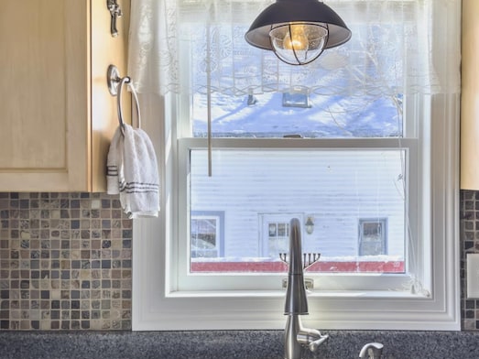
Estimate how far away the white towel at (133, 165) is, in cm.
145.0
